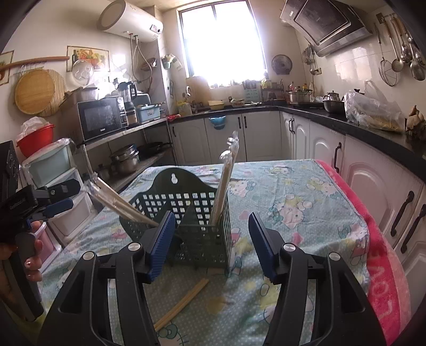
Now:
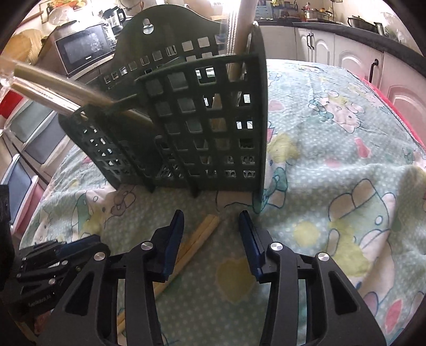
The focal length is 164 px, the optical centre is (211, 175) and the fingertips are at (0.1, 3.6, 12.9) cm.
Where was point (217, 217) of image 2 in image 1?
[207, 279]
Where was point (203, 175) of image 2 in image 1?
[200, 260]
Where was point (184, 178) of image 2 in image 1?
[191, 261]
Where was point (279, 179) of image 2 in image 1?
[237, 262]
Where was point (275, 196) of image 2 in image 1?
[235, 270]
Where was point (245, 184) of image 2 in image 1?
[220, 265]
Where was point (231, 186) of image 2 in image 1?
[214, 266]
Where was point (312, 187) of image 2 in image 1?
[254, 265]
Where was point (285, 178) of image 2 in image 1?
[240, 262]
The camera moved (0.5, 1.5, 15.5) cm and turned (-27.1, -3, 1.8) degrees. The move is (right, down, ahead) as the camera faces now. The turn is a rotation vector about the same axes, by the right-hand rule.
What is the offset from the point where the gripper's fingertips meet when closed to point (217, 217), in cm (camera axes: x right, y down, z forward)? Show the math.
Match in image 1: (207, 279)
Lens distortion: too large to triangulate
Depth: about 12.2 cm
Right of the camera = (x - centre x) * depth / focal length = (217 - 211) * 12.2 / 164 = 0.4 cm
Down from the camera = (y - centre y) * depth / focal length = (217 - 175) * 12.2 / 164 = 3.1 cm
Offset = (right, down, depth) - fingertips = (0.4, 3.1, 12.2) - (0.1, 3.6, 12.9) = (0.3, -0.5, -0.7) cm
Would the fingertips close on that exact spot? yes
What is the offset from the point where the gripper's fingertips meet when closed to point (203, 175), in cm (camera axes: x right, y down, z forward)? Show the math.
Match in image 1: (200, 260)
Lens distortion: too large to triangulate
Depth: about 12.9 cm
Right of the camera = (x - centre x) * depth / focal length = (203 - 211) * 12.9 / 164 = -0.6 cm
Down from the camera = (y - centre y) * depth / focal length = (175 - 175) * 12.9 / 164 = 0.0 cm
Offset = (right, down, depth) - fingertips = (-0.6, 0.0, 12.9) - (0.1, 3.6, 12.9) = (-0.7, -3.6, 0.0) cm
Would the fingertips close on that exact spot? no
